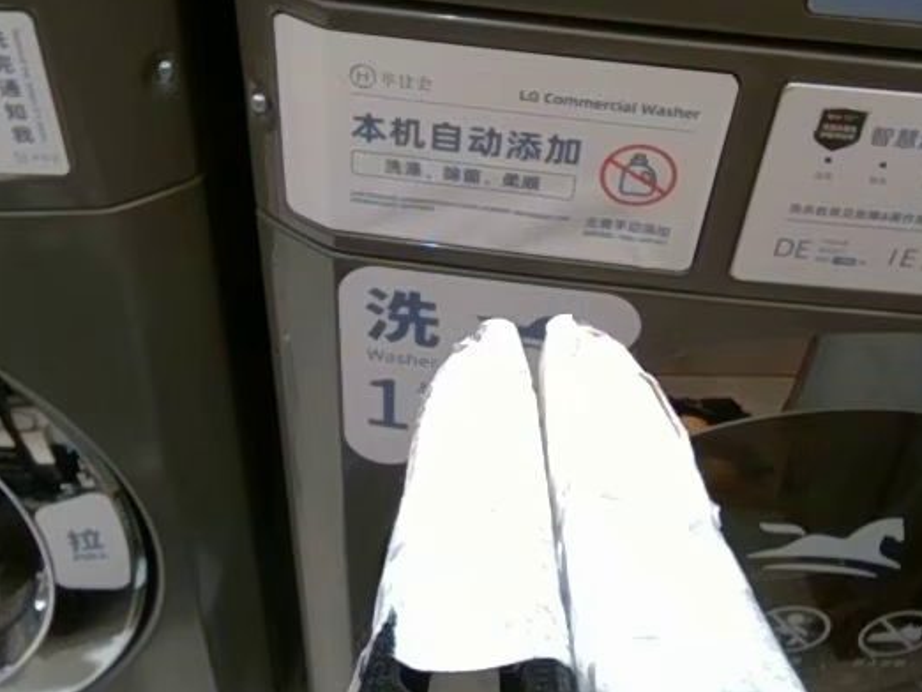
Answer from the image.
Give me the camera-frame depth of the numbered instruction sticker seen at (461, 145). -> About 19.6 inches from the camera.
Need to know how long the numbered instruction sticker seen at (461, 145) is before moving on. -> I'd say 7.4 inches.
